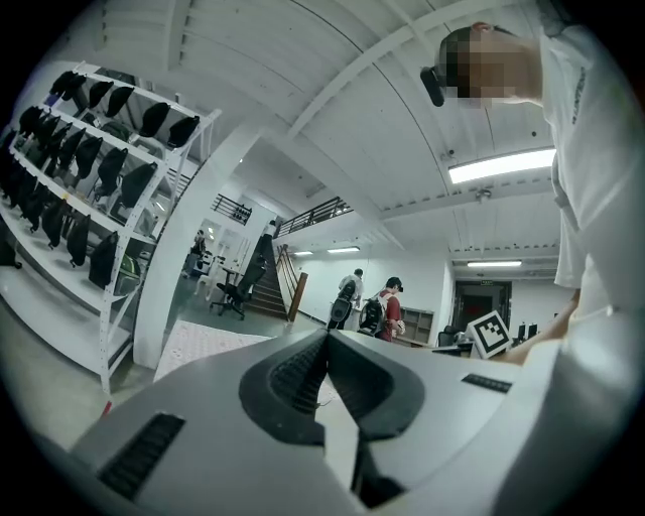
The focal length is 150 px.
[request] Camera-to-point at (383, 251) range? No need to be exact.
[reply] 3.8m
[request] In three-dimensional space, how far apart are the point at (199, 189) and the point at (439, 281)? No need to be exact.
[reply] 4.0m
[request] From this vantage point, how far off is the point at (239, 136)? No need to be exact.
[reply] 1.2m
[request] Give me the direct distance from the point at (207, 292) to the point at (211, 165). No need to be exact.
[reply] 2.5m
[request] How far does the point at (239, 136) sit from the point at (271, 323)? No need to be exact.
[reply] 3.0m
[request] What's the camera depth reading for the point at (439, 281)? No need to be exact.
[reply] 2.7m
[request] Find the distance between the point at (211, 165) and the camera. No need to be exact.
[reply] 1.1m
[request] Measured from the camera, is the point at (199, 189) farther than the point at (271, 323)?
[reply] Nope
